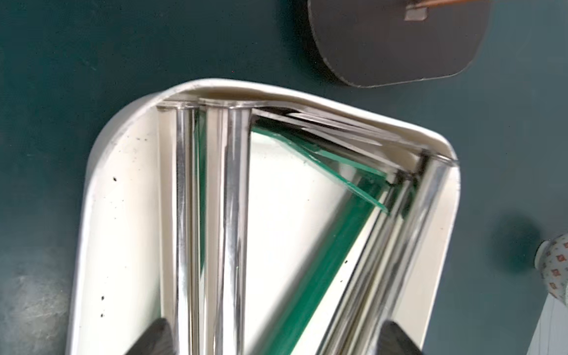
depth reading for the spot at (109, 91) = 18.1 cm
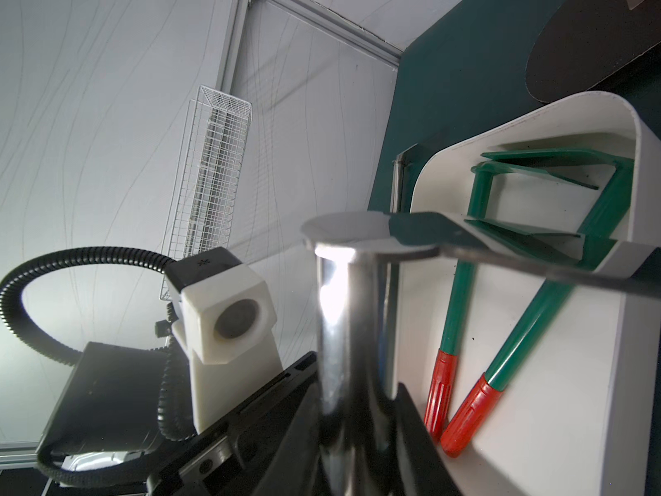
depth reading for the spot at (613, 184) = 21.0 cm
